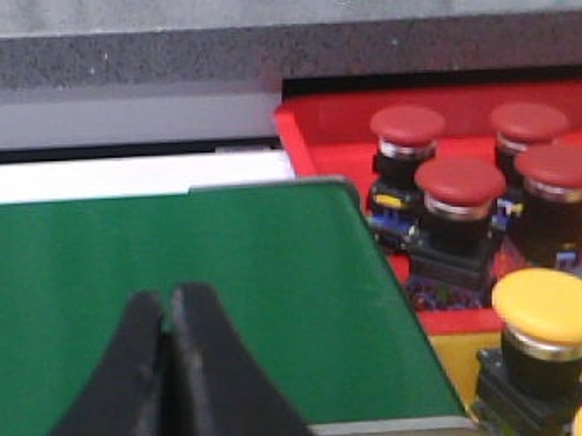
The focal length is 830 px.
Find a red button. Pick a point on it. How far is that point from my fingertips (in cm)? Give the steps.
Where the fingertips would meet: pixel (177, 353), depth ≈ 11.7 cm
Red button: pixel (458, 180), depth ≈ 36.3 cm
Forward = object depth - fingertip depth = 36.3 - 11.7 = 24.6 cm
Right of the fingertips ≈ 12.4 cm
Down from the fingertips ≈ -0.9 cm
Straight-line distance = √(forward² + right² + down²) = √(24.6² + 12.4² + (-0.9)²) = 27.6 cm
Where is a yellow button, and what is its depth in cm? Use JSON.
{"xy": [548, 306], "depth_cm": 28.3}
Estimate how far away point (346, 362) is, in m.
0.28
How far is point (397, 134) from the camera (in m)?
0.42
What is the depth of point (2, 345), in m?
0.29
